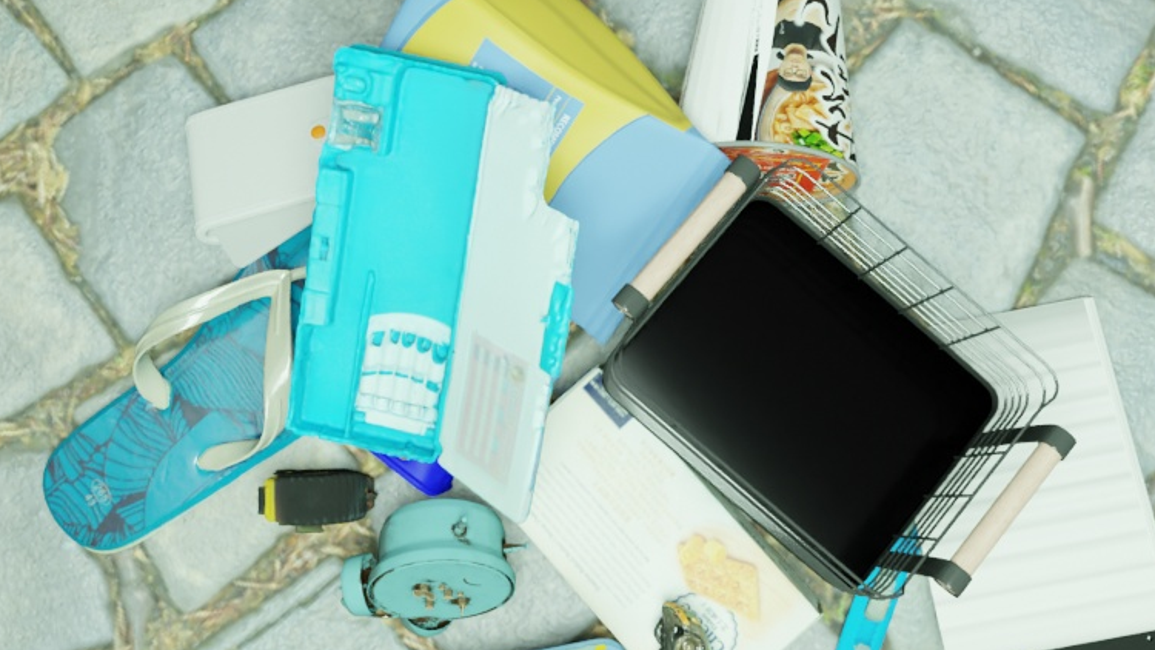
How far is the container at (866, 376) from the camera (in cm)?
81.1
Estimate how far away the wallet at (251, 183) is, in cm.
90.4
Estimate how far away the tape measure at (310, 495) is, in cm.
89.1
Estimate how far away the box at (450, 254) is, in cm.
77.9
